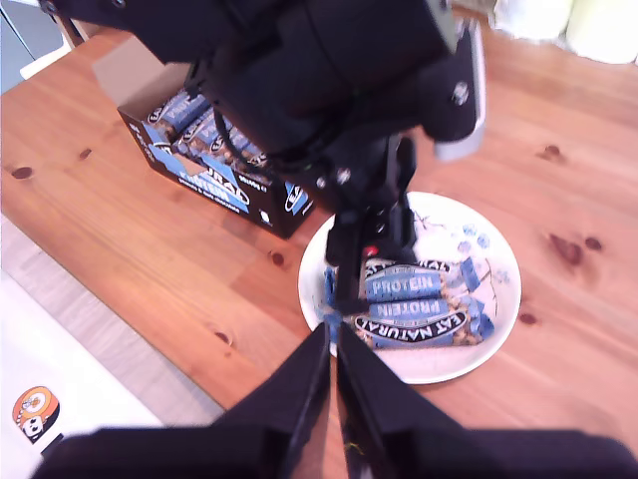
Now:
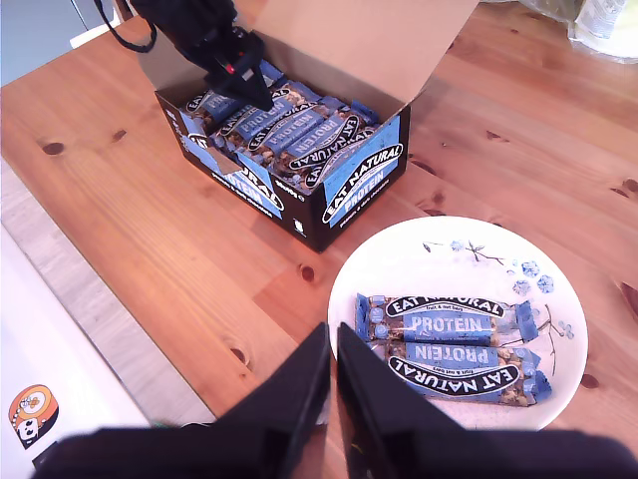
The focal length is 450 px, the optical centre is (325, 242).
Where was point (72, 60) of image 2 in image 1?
[29, 88]
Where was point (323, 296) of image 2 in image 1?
[293, 276]
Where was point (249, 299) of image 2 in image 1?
[227, 288]
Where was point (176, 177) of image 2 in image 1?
[145, 186]
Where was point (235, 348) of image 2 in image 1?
[219, 332]
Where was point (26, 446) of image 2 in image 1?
[33, 441]
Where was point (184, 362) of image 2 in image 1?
[173, 350]
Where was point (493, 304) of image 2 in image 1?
[441, 263]
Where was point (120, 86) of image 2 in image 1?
[80, 108]
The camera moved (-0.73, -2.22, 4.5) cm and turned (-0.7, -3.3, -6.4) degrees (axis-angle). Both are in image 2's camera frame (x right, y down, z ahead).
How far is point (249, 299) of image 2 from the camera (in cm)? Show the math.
Same point in image 1: (227, 288)
Lens distortion: small
With the camera's turn undone = (227, 288) rotated by (0.7, 3.3, 6.4) degrees = (250, 272)
Shift in y = 272 - 299 = -27 px
Pixels from centre = 272 - 242 = 30 px
Depth = (focal length * move down - pixels from centre * move ahead) / shift = (450 * (-2.22) - 30 * 4.5) / (-27) = (-999 - 135) / (-27) = -1134 / (-27) = 42.0 cm
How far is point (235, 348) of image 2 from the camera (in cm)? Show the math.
Same point in image 1: (219, 332)
Lens distortion: small
With the camera's turn undone = (219, 332) rotated by (0.7, 3.3, 6.4) degrees = (237, 314)
Shift in y = 314 - 348 = -34 px
Pixels from centre = 314 - 242 = 72 px
Depth = (focal length * move down - pixels from centre * move ahead) / shift = (450 * (-2.22) - 72 * 4.5) / (-34) = (-999 - 324) / (-34) = -1323 / (-34) = 38.9 cm
